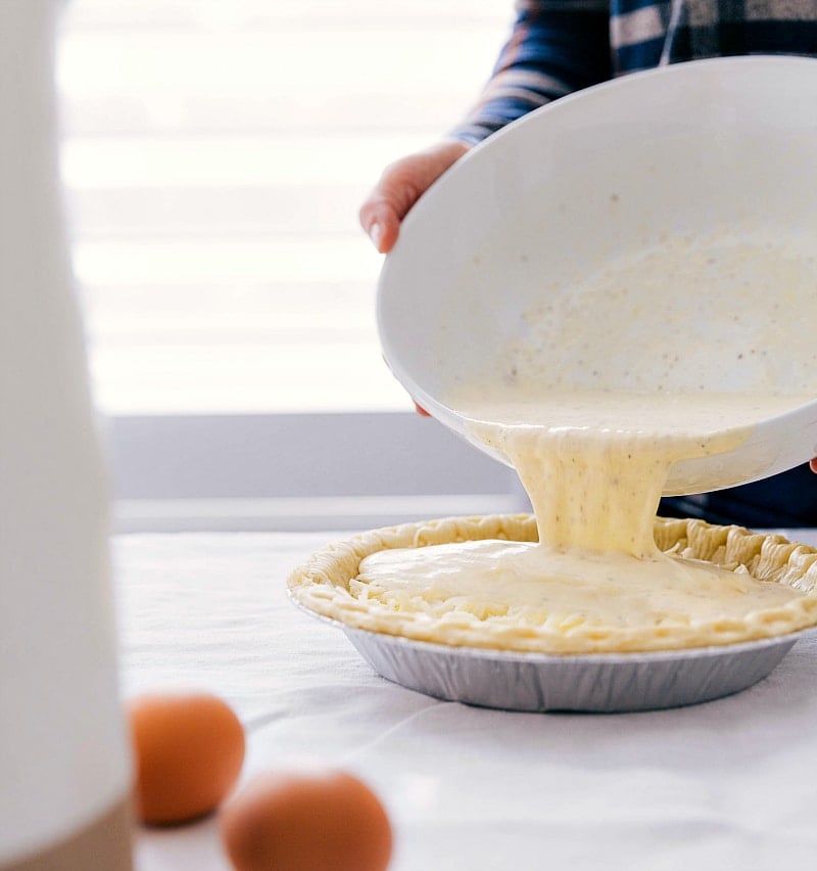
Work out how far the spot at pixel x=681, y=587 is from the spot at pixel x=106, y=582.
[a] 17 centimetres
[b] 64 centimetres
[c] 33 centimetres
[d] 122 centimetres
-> [c]
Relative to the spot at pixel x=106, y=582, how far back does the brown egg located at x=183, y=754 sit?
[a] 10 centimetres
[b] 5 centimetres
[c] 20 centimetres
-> [a]
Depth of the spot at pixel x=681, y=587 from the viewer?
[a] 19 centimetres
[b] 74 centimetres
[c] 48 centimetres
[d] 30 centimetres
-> [b]
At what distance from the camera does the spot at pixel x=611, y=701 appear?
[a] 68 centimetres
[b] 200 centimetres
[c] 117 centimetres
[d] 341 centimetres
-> [a]
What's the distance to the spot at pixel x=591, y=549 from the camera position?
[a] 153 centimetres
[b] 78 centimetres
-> [b]
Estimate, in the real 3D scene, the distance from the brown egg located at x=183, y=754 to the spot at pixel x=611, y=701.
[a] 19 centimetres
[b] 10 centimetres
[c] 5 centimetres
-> [a]
